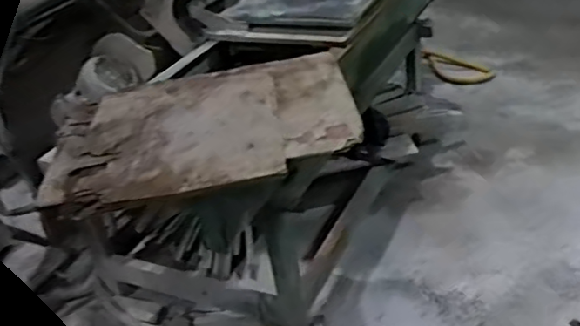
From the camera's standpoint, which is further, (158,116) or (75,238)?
(75,238)

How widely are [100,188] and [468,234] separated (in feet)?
4.336

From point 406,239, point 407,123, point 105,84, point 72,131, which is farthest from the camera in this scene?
point 407,123

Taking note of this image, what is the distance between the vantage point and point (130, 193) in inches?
48.42

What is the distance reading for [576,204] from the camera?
2.120 m

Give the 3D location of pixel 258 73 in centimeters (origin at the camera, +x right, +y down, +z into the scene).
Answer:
(-8.7, -24.4, 166.2)

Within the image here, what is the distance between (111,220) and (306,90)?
1.079m

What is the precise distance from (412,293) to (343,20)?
34.29 inches

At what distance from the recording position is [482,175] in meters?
2.280

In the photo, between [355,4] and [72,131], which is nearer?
[72,131]

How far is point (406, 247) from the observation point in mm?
2066

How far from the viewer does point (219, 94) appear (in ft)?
5.127

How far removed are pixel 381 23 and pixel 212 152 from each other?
854mm

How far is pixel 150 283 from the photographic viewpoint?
193.2 cm

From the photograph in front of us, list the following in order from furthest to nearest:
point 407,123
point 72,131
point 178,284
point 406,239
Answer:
1. point 407,123
2. point 406,239
3. point 178,284
4. point 72,131

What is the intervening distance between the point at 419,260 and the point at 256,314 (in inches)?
23.64

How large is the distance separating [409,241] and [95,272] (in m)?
1.079

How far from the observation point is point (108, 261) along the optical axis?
2.004 m

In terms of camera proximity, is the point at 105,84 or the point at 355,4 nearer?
the point at 105,84

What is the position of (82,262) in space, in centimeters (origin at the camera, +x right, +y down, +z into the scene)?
(-74.8, 35.9, 219.3)

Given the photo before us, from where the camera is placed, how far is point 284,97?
1.513m

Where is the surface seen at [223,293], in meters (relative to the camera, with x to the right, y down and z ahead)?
(-0.198, 0.386, 1.807)

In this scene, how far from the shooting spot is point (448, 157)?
2.489 m
